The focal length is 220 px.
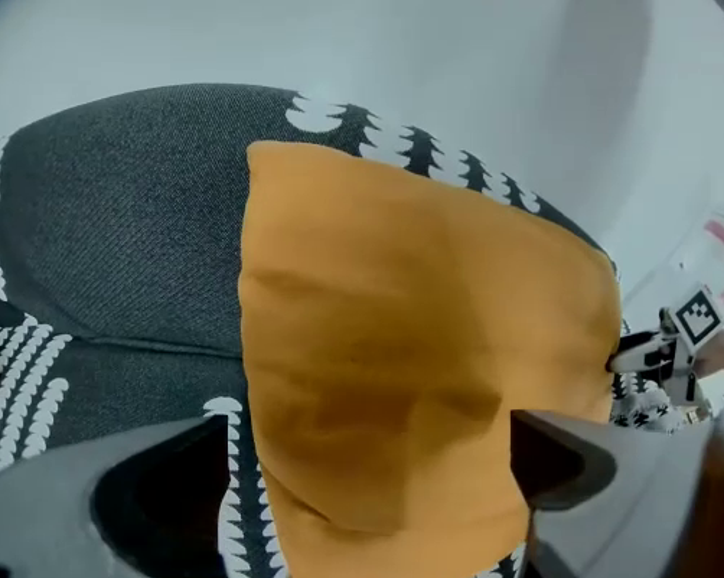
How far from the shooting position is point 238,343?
240mm

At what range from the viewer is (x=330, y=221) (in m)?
0.110

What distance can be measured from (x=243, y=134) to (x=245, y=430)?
287mm

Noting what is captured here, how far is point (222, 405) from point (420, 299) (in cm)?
25.5

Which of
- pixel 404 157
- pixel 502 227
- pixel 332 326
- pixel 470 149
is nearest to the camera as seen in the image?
pixel 332 326

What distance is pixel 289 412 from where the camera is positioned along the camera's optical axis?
3.68 inches

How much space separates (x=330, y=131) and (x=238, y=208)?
9.9cm

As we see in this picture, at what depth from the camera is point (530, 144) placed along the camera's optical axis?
0.221 m

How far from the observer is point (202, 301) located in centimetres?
20.5

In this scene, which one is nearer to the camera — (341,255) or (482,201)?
(341,255)

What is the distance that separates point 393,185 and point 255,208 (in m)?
0.078

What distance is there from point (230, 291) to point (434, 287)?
19.6 centimetres

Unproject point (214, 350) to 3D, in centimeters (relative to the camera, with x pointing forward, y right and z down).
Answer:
(23.7, -18.5, 7.2)

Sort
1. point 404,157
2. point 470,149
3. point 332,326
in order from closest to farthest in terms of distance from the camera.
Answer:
point 332,326 → point 404,157 → point 470,149

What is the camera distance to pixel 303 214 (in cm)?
10.9

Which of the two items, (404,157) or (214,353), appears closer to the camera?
(404,157)

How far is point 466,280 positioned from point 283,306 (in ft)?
0.340

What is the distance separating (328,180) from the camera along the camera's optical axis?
113mm

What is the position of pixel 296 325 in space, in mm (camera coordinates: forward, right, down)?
(101, -32, 17)

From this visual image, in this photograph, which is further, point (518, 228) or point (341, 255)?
point (518, 228)

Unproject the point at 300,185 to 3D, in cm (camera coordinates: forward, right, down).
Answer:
(11.1, -3.3, -5.5)

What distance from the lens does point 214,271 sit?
0.192m

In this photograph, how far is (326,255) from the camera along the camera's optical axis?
0.107m
